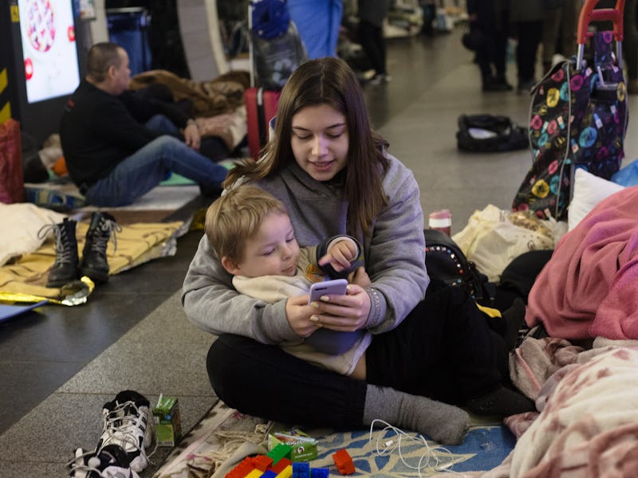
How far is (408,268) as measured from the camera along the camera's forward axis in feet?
7.87

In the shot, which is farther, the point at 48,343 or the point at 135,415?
the point at 48,343

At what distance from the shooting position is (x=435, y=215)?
3523 millimetres

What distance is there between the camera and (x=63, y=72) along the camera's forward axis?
23.2 feet

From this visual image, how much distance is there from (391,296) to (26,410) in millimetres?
1247

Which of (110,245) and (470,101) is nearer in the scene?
(110,245)

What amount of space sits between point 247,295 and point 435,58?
502 inches

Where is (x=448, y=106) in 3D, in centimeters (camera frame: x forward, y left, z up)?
(889, -132, 135)

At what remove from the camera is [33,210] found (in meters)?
4.58

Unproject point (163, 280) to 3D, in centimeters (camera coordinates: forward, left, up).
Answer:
(397, 71, -19)

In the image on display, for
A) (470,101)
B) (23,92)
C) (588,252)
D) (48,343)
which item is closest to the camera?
(588,252)

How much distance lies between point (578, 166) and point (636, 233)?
131 cm

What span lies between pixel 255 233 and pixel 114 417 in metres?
0.65

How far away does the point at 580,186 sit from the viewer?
3.33 meters

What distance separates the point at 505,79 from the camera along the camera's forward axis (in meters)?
9.91

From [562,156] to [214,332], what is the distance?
208 centimetres

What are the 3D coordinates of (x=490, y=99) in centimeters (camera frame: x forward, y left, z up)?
(899, -177, 144)

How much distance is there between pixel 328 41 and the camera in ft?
23.9

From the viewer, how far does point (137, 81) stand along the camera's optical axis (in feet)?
23.5

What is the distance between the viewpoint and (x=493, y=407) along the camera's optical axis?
232 centimetres

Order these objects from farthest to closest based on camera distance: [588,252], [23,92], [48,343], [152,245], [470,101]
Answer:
[470,101] → [23,92] → [152,245] → [48,343] → [588,252]

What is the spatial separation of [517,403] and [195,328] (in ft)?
4.66

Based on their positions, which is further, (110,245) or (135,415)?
(110,245)
